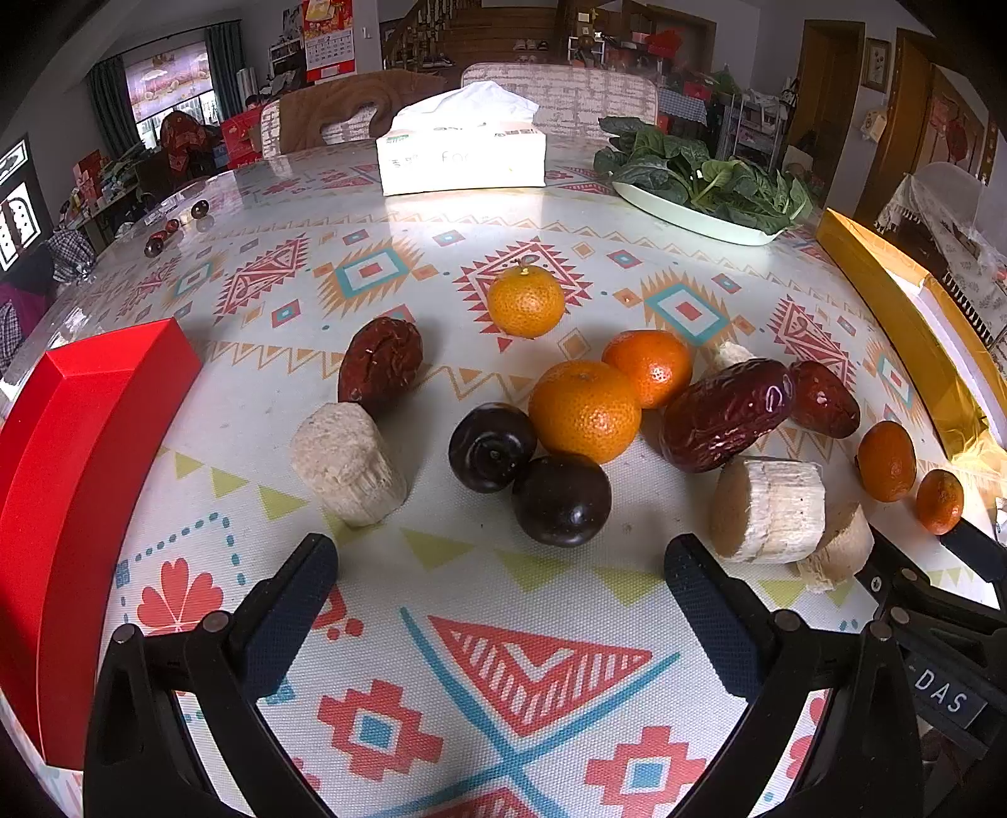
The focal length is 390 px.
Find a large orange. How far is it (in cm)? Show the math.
Position in the image: (583, 409)
Opposite edges: (530, 394), (640, 423)
Size in pixels = sqrt((640 - 530)^2 + (423 - 394)^2) = 114 px
Real size: about 3.6 cm
Distance from the camera = focal length * real size / size in pixels = 390 * 3.6 / 114 = 12.3 cm
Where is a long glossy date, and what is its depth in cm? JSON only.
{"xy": [726, 414], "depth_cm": 10.2}
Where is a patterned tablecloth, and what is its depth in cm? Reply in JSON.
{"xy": [540, 679], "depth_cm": 9.2}
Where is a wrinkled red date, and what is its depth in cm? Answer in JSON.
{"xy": [379, 367], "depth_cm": 13.2}
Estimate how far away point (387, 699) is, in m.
0.087
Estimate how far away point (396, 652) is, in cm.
9.6
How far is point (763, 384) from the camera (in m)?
0.094
